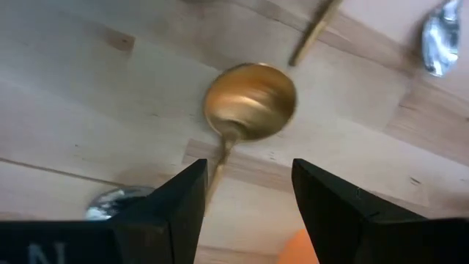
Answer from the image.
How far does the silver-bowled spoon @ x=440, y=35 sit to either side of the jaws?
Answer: right by 118mm
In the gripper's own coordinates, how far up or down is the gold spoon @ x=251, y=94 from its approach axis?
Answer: up by 26mm
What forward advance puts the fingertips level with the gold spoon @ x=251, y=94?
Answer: about 43mm
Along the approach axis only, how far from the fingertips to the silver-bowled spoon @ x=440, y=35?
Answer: about 63mm
